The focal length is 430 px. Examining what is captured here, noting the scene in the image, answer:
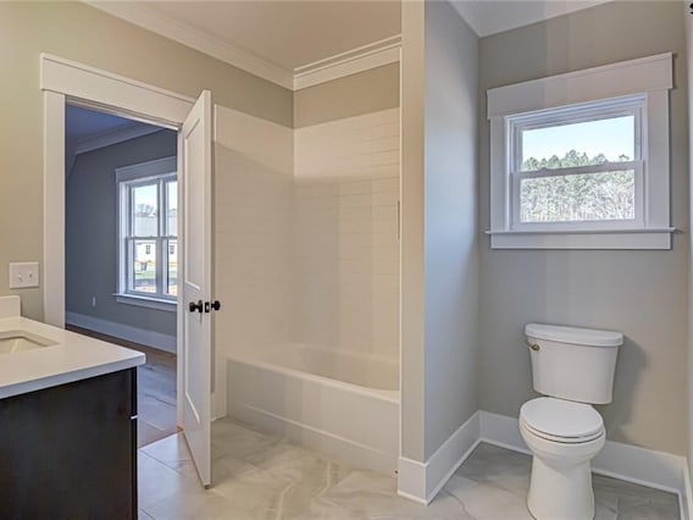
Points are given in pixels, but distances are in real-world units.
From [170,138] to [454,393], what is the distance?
402 cm

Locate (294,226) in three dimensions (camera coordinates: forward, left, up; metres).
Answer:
(3.57, 0.43, 0.28)

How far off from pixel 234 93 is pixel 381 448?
2.53 metres

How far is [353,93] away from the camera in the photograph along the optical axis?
3240mm

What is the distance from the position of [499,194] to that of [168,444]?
2.47 m

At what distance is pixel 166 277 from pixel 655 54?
4.77 metres

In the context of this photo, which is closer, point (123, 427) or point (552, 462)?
point (123, 427)

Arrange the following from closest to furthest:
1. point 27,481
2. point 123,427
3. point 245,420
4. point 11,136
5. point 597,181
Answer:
point 27,481 → point 123,427 → point 11,136 → point 597,181 → point 245,420

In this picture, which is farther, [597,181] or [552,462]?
[597,181]

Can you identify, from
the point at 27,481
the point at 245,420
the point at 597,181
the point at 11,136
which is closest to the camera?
the point at 27,481

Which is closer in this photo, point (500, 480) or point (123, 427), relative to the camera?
point (123, 427)

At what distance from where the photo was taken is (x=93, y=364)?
3.97 feet

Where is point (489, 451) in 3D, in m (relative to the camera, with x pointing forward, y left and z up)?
(2.53, -0.83, -1.11)

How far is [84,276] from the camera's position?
5.94 m

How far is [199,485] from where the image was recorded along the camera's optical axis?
2.13 m

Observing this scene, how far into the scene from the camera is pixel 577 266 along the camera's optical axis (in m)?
2.37

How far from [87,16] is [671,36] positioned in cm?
296

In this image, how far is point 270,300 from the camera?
3.38m

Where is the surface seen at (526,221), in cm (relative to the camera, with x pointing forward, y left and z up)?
(257, -105, 23)

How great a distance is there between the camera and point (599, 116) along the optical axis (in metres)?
2.37

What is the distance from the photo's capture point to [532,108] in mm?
2469

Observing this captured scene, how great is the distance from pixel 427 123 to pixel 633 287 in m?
1.34

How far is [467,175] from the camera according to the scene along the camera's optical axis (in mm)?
2498
